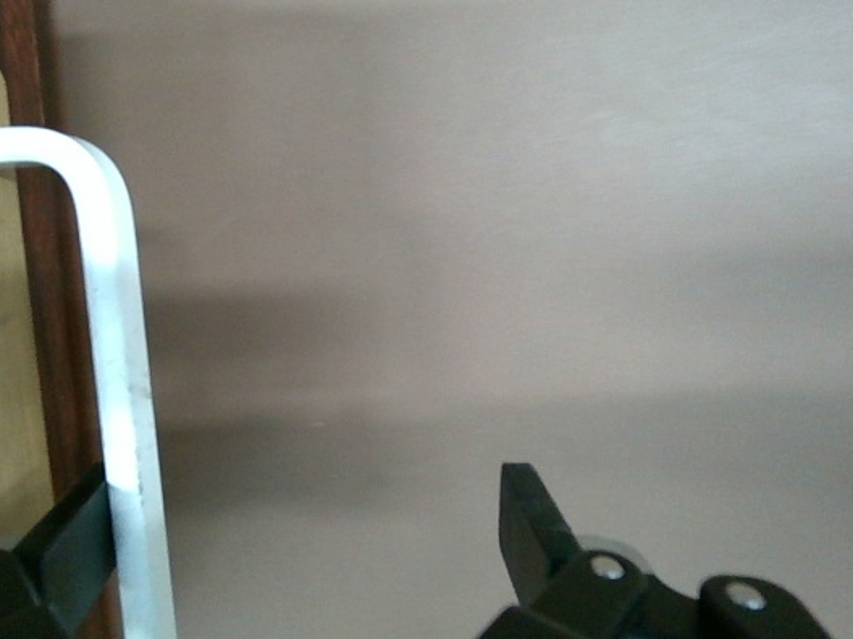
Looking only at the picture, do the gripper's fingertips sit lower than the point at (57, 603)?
no

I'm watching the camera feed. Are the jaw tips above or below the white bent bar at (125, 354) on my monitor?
below

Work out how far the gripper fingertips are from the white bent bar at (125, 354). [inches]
2.7 in

